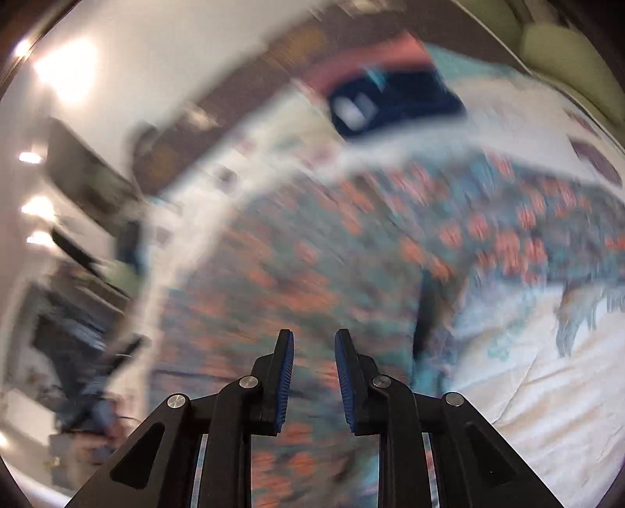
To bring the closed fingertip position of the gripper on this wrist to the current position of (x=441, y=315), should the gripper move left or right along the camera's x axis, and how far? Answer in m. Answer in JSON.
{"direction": "right", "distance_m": 0.074}

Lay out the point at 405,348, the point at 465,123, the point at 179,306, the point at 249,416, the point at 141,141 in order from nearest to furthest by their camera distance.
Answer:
the point at 249,416 → the point at 405,348 → the point at 465,123 → the point at 179,306 → the point at 141,141

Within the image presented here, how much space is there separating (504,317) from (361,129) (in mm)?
285

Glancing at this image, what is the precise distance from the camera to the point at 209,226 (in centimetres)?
51.6

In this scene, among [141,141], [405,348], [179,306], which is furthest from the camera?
[141,141]

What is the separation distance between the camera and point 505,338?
102mm

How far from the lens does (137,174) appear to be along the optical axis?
112.5 centimetres

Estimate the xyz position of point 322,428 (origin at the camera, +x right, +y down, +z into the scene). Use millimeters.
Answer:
(5, 97, 132)

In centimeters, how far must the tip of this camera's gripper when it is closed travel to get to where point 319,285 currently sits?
7.7

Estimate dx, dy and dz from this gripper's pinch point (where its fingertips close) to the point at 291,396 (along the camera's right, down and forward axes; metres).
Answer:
(-0.017, 0.047, 0.023)

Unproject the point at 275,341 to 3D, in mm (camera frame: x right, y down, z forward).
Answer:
(-32, 55, 194)

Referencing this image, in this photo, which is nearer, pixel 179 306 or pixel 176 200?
pixel 179 306

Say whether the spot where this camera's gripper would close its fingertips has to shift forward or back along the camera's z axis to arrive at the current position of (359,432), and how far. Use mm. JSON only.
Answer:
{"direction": "back", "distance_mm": 66}

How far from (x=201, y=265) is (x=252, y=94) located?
33.08 inches

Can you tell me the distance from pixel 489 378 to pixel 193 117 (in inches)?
55.65

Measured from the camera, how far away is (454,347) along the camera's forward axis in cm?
11.9

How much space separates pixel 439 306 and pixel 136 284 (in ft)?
4.82

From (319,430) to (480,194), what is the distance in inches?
8.24

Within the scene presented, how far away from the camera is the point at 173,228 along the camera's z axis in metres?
1.00

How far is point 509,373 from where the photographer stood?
0.299 ft

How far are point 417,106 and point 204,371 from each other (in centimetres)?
41.2

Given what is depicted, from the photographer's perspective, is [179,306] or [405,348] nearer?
[405,348]

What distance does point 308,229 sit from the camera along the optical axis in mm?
254

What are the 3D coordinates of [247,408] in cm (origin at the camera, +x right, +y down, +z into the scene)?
(-2.1, 4.2, 6.6)

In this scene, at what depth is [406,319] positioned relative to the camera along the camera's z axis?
0.14 metres

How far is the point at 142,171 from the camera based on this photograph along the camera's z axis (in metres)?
1.11
